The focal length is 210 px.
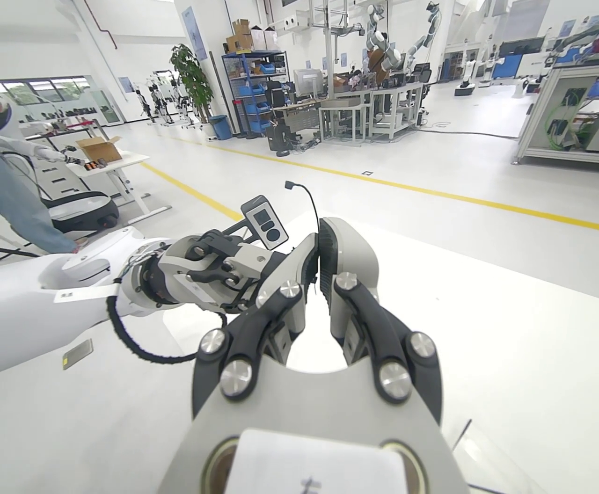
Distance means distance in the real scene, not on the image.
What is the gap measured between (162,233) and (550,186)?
3874mm

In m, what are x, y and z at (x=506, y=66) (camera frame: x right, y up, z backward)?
(4.467, 3.895, -4.916)

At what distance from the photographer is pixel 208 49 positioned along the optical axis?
164.81 inches

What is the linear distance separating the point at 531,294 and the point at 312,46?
6276mm

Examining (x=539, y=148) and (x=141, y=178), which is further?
(x=141, y=178)

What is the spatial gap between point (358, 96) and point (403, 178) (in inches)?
87.42

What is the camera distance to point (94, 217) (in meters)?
2.093

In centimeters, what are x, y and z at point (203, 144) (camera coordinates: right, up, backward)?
(-281.2, 213.4, -511.3)

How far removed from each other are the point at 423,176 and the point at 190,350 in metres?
2.797

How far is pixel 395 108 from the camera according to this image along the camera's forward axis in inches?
140.25

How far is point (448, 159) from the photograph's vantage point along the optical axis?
9.405 feet

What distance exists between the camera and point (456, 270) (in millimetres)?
529

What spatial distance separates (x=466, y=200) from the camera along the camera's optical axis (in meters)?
2.013

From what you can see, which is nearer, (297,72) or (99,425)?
(99,425)

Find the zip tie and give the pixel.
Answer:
[313,203]

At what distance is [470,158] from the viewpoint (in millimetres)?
2835

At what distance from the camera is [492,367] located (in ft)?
1.166

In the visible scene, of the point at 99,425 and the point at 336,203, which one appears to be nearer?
the point at 99,425
